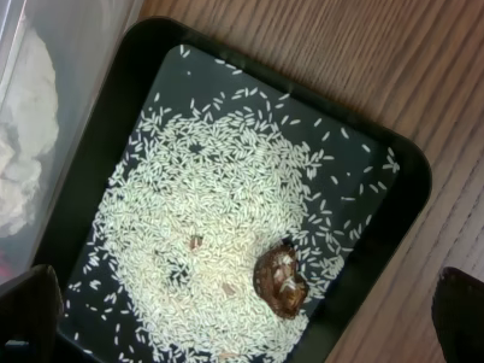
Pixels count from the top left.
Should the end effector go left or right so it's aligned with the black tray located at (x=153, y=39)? Left
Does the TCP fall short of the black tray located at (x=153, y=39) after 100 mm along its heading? Yes
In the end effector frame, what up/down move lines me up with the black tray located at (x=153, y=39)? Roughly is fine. Up by 31 mm
